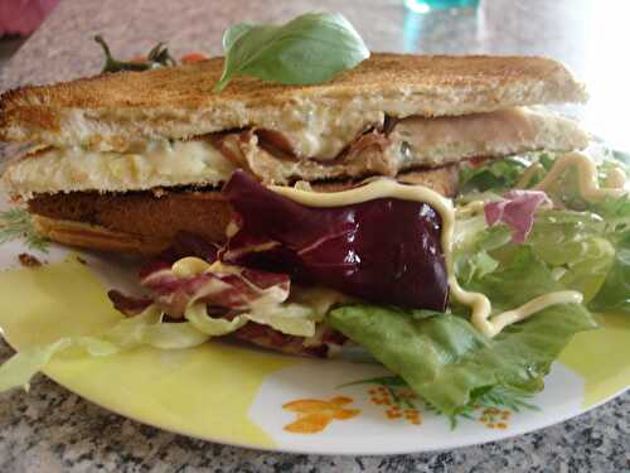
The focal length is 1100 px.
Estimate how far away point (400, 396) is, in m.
0.229
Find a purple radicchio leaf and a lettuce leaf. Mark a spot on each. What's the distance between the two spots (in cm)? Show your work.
Purple radicchio leaf: pixel (343, 245), depth ~ 24.8 cm
Lettuce leaf: pixel (463, 348), depth ~ 23.8 cm
Gap across the image ~ 3.4 cm
Depth gap = 24.8 - 23.8 = 1.0 cm
Total distance = sqrt(gap across the image**2 + depth gap**2) = sqrt(3.4**2 + 1.0**2) = 3.5 cm
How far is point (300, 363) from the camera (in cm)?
24.3
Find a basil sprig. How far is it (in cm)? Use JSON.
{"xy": [292, 49], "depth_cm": 28.8}
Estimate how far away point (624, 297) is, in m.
0.257
